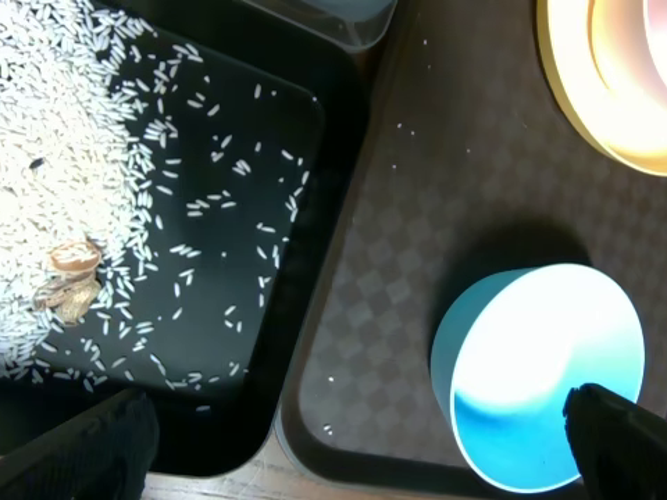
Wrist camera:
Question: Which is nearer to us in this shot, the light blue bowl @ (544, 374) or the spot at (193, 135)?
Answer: The spot at (193, 135).

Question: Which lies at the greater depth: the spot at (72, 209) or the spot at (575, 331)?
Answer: The spot at (575, 331).

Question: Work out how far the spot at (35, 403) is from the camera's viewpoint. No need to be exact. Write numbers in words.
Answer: Twenty centimetres.

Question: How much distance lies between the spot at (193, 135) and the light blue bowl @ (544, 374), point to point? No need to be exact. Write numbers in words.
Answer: Twenty-four centimetres.

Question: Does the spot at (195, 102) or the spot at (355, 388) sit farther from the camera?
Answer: The spot at (355, 388).

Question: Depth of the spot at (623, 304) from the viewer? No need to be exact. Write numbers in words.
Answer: Twenty-three centimetres.

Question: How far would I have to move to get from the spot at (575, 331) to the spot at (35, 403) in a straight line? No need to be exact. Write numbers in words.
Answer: Twenty-eight centimetres.

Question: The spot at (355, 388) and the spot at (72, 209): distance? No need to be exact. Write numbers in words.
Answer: Sixteen centimetres.

